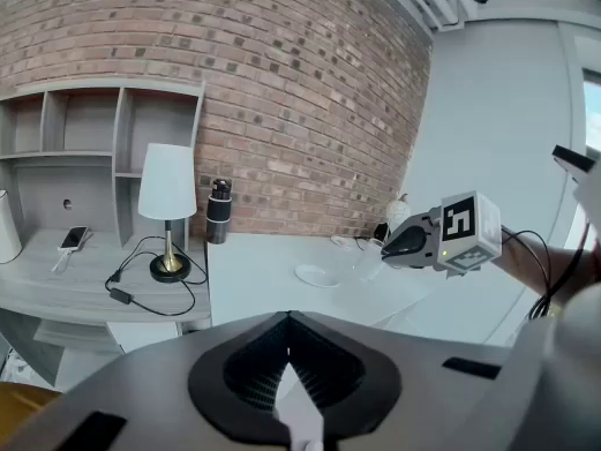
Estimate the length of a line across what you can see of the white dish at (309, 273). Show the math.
True span ≈ 16.9 cm
Edge pixels: (296, 269), (338, 284)
Apparent span = √((338 - 296)² + (284 - 269)²) = 45 px
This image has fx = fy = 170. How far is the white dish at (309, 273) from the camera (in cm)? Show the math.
Distance = focal length × true span / apparent span = 170 × 16.9 / 45 = 63.8 cm
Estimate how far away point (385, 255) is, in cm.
30.1
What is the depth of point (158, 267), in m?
0.457
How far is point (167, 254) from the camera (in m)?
0.466
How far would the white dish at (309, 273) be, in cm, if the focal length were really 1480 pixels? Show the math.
Distance = focal length × true span / apparent span = 1480 × 16.9 / 45 = 555.8 cm
